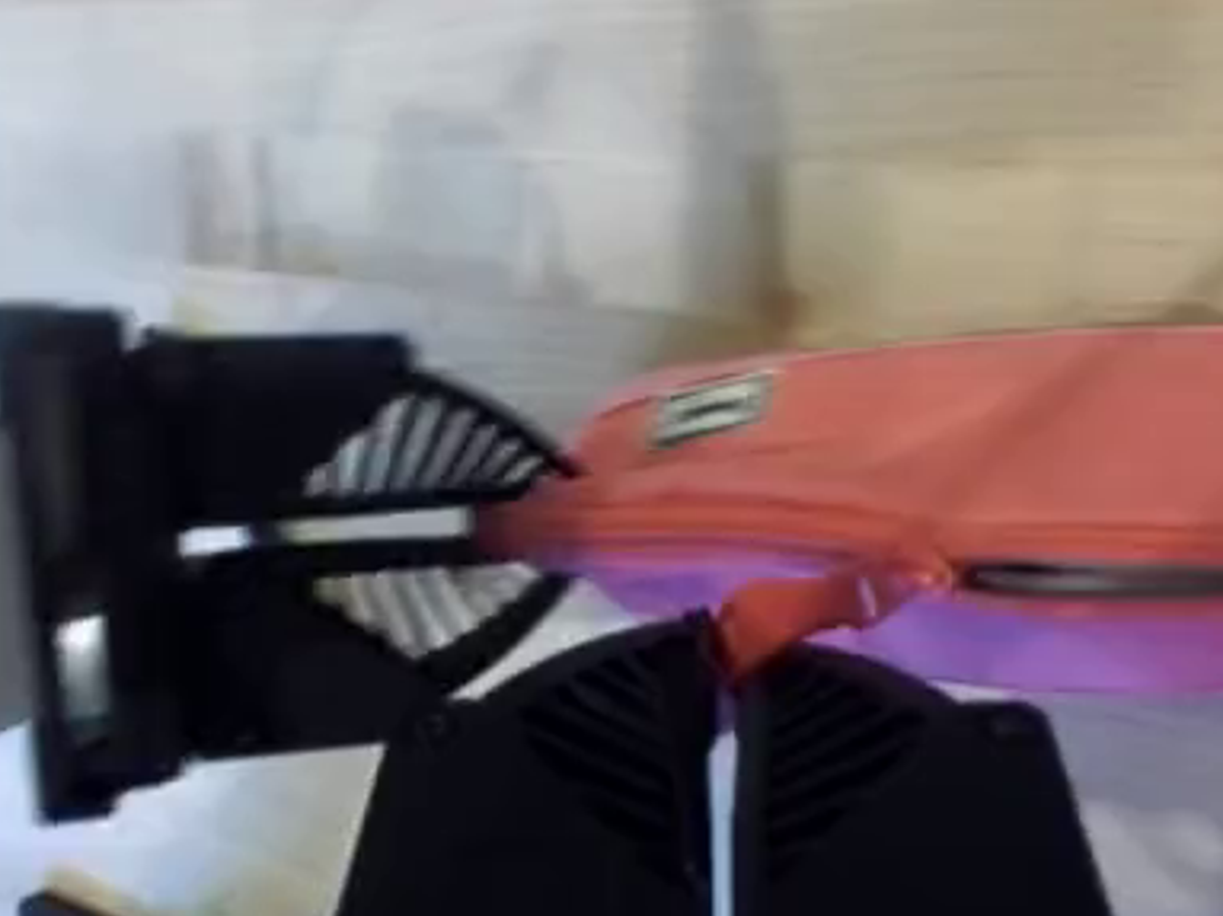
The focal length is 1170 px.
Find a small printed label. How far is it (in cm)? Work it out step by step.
Location: (713, 406)
Opposite edges: (655, 423), (772, 392)
Apparent size = √((772 − 655)² + (423 − 392)²) = 121 px
Physical size ≈ 3.2 cm
Distance = focal length × physical size ÷ apparent size = 1170 × 3.2 ÷ 121 = 30.9 cm
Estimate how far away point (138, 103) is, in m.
0.422
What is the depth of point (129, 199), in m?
0.432
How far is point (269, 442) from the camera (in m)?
0.241
